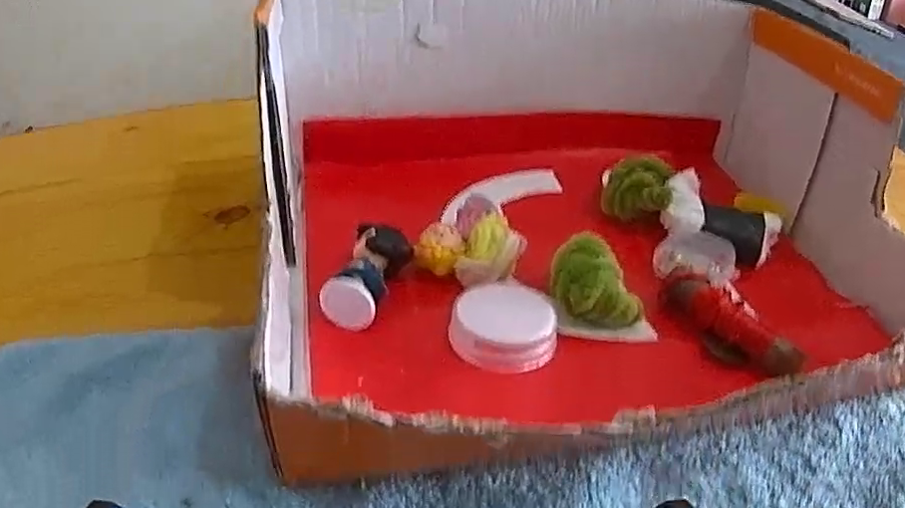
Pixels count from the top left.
<question>If the white round lid and the black-and-white doll located at (735,225) traded places in a tray, with the white round lid moving to where the black-and-white doll located at (735,225) is, which way in the image would the white round lid move, left or right?</question>
<answer>right</answer>
<question>A robot reported the curved white strip as the less distant object compared with the red doll located at (726,313). Was that report accurate?</question>
<answer>no</answer>
<question>If a grasp were aimed at the exact centre of this view, on which side of the black-and-white doll located at (735,225) would the gripper close, left or right?</question>
<answer>left</answer>
<question>If this photo is mirrored horizontally, which side of the white round lid will the red doll located at (726,313) be on, left or right?</question>
<answer>left</answer>
<question>In the camera image, which way does the gripper travel when it goes straight from the curved white strip over to the red doll located at (726,313): left or right?</question>
<answer>right</answer>
